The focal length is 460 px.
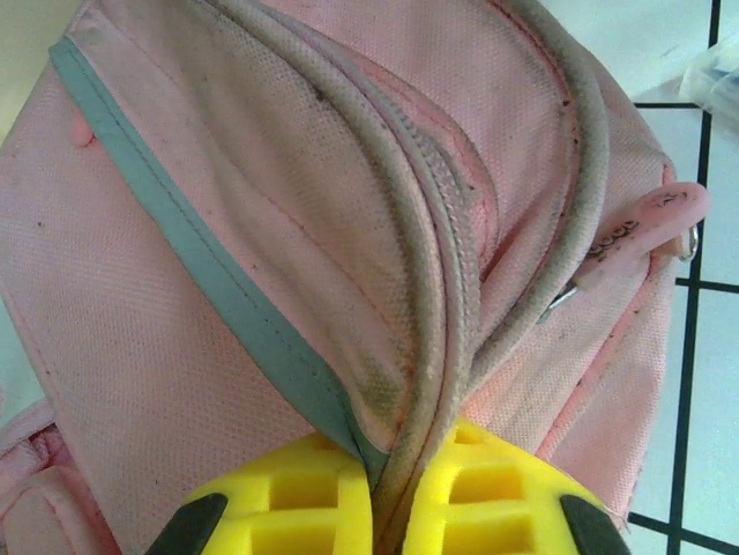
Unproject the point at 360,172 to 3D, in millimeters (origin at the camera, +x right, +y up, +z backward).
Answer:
(-1, 17, -72)

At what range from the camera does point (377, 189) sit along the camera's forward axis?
7.0 cm

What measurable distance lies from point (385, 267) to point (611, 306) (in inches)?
2.13

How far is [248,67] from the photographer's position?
8.7cm

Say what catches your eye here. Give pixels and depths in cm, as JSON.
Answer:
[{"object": "pink fabric", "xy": [232, 231], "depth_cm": 9.2}]

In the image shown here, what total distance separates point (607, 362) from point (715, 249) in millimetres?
144

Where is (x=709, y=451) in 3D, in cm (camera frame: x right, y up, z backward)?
(12.9, -6.4, -17.0)

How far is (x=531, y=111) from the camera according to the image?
8.4 centimetres

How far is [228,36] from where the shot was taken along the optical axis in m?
0.09

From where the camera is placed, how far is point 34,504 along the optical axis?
144 millimetres

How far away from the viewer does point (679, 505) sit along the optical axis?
166mm

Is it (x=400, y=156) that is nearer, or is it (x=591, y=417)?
(x=400, y=156)

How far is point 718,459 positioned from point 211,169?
0.20m

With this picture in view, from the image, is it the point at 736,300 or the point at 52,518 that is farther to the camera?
the point at 736,300

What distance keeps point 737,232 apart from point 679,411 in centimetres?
8.5

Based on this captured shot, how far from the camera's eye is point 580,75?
3.15 inches

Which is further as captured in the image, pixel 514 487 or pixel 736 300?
pixel 736 300

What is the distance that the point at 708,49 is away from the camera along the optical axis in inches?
9.08
